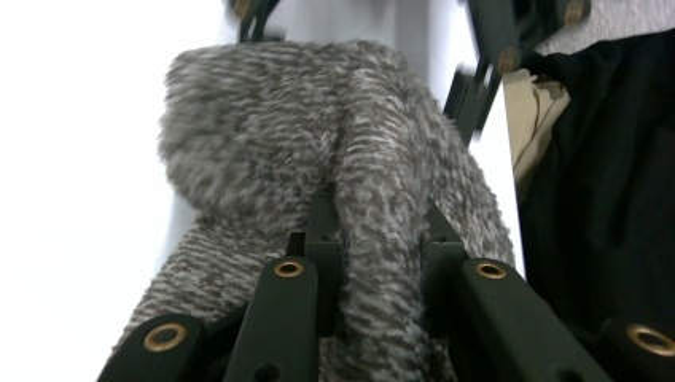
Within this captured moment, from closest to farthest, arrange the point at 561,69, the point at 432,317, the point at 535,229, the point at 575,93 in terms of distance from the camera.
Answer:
the point at 432,317, the point at 535,229, the point at 575,93, the point at 561,69

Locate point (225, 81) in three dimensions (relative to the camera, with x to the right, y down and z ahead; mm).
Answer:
(-32, -32, 100)

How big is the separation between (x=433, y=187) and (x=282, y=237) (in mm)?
47

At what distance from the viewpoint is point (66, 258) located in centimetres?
15.0

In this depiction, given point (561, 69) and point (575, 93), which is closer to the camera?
point (575, 93)

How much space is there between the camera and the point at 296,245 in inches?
3.45

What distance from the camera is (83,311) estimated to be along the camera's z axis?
0.145 meters

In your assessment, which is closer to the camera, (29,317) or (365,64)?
(365,64)

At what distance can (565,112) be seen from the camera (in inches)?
10.74

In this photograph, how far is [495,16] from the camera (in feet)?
0.363

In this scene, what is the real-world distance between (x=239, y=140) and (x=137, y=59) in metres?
0.117

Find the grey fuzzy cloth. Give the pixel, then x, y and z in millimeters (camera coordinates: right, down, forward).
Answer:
(335, 144), at (-1, -13, 95)

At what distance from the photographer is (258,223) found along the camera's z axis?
10.4 cm

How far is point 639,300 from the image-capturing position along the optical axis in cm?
19.8

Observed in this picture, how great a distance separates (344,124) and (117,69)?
145 millimetres

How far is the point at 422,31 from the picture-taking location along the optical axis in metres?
0.189

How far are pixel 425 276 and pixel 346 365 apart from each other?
25 mm

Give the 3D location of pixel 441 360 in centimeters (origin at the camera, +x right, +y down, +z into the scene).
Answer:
(2.4, 3.9, 7.8)
